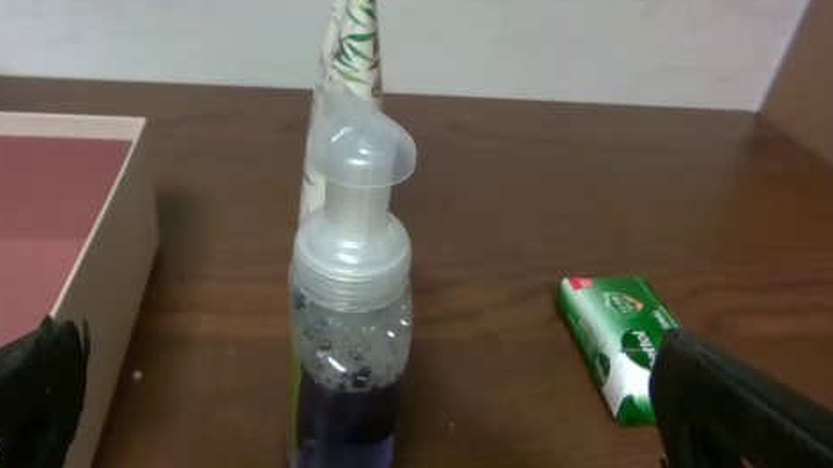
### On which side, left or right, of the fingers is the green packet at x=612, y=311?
Right.

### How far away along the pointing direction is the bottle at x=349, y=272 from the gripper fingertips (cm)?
Roughly 8 centimeters.

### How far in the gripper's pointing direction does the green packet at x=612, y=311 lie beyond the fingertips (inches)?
Roughly 7 inches.

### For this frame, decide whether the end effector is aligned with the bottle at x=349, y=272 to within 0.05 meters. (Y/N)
Y.

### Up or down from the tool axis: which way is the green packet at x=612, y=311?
Down.

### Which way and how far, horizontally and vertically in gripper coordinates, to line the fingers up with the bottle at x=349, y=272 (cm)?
1 centimeter left / 4 centimeters down.

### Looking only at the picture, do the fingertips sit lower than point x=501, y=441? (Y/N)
N.

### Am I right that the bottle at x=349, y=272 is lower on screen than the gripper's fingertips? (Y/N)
N.

